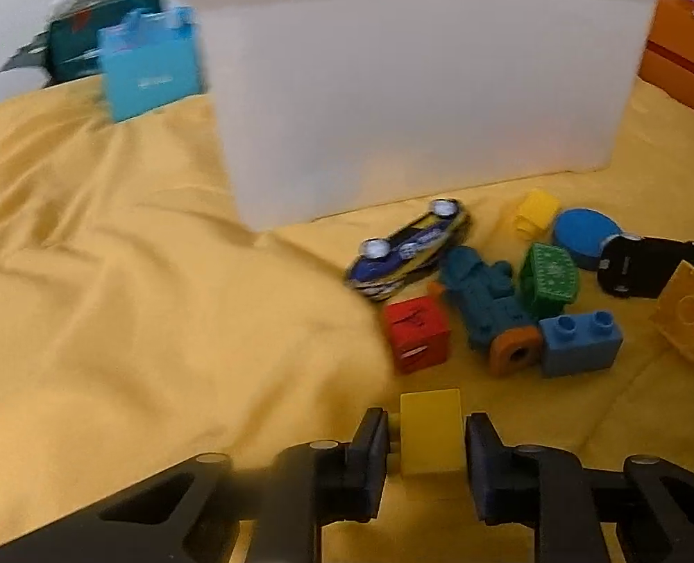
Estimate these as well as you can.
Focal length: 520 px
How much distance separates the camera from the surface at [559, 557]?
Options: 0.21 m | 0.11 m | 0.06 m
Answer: 0.06 m
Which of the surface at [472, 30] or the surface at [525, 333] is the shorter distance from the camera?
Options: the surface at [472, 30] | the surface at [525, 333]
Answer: the surface at [525, 333]
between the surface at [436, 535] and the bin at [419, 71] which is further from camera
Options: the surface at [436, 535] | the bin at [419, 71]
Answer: the bin at [419, 71]
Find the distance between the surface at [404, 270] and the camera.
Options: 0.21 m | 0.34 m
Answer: 0.21 m
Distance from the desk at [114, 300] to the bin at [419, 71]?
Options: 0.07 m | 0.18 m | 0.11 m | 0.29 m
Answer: 0.18 m
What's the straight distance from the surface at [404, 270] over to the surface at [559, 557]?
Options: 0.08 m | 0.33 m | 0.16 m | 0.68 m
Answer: 0.16 m
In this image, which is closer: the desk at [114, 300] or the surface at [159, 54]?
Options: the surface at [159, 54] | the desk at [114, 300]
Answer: the desk at [114, 300]
